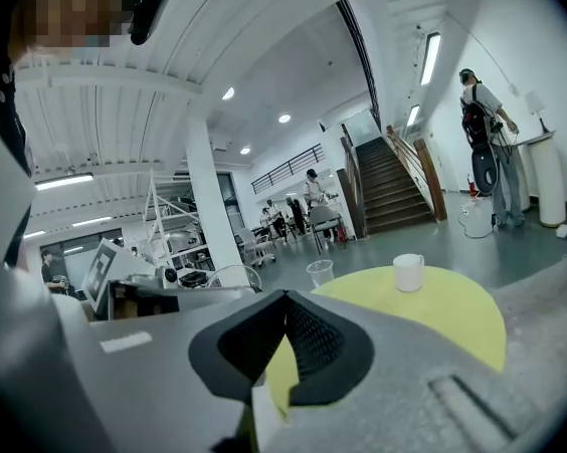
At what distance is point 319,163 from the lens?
6.403 m

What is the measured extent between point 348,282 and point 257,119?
7.341 meters

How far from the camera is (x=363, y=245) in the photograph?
2160 mm

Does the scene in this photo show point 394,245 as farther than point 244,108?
No

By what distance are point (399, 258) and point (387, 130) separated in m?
4.701

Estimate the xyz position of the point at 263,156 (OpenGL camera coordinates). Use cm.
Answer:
(-110.0, 387.6, -785.1)

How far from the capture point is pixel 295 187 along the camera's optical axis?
276.19 inches

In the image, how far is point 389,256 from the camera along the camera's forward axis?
4.974 ft

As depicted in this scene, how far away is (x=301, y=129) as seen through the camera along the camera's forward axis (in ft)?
21.673

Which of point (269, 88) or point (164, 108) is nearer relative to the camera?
point (164, 108)

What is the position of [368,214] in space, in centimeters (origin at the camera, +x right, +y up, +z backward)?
(168.1, 22.3, -276.5)

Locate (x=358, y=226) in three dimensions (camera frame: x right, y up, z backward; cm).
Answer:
(129.2, -1.1, -246.6)

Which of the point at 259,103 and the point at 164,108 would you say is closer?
the point at 164,108

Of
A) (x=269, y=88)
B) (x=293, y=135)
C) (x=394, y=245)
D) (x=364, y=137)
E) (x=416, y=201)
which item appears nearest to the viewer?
(x=394, y=245)

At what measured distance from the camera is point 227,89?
1.258m

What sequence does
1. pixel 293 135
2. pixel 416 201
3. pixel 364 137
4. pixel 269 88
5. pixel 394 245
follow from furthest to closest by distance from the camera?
pixel 293 135 > pixel 364 137 > pixel 269 88 > pixel 416 201 > pixel 394 245

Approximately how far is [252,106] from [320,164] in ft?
12.365

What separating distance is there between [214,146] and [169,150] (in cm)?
438.9

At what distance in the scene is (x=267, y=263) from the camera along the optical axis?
3103mm

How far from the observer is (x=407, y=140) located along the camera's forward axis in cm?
381.6

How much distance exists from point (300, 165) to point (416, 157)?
5.407m

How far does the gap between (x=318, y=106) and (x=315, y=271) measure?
7644 millimetres

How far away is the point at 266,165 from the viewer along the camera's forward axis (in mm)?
7822
